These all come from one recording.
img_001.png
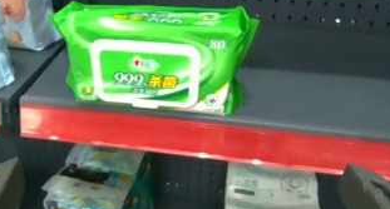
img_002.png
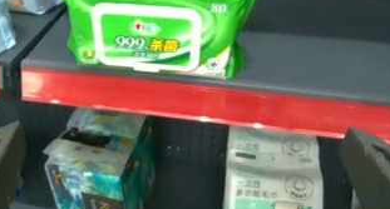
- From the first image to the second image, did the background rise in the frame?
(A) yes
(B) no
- A
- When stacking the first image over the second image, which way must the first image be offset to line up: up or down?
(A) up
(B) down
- A
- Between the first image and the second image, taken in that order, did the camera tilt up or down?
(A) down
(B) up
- A
